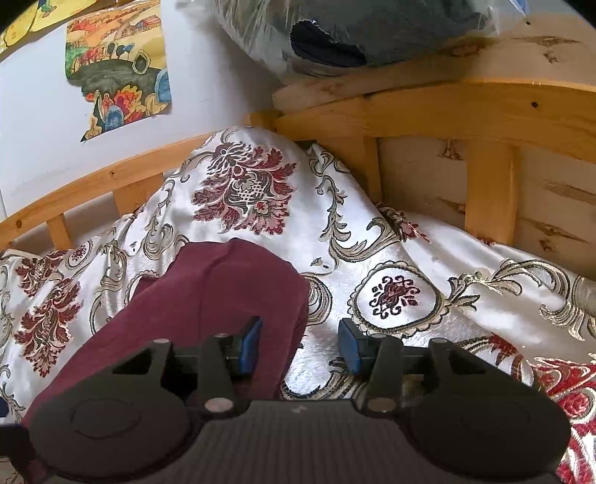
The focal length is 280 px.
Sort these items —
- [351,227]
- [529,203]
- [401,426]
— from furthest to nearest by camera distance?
[351,227], [529,203], [401,426]

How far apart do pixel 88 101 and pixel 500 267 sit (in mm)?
795

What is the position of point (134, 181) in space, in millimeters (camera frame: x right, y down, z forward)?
(-352, -159, 485)

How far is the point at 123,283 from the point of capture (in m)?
0.31

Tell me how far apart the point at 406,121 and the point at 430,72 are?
61mm

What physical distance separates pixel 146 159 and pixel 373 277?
1.704 ft

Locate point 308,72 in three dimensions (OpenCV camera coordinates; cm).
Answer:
(0.9, -24.4, 30.2)

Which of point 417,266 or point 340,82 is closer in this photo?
point 417,266

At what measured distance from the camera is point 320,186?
36.7cm

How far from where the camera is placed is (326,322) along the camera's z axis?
0.598ft

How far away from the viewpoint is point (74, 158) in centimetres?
45.0

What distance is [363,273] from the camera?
21.8 centimetres

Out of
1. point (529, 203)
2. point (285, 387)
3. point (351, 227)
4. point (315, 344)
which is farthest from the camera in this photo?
point (351, 227)

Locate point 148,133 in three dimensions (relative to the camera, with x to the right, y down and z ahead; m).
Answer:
(-0.354, -0.286, 0.519)

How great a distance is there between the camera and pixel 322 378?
0.13 meters

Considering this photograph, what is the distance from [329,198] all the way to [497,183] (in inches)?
7.90

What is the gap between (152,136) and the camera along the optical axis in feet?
1.72

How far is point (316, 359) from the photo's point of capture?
0.458 ft

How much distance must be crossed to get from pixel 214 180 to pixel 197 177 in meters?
0.05

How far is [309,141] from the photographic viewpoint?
43.4 centimetres

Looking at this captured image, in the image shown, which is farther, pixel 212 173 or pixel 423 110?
pixel 212 173

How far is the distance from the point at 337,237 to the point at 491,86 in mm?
210

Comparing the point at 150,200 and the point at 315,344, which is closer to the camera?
the point at 315,344
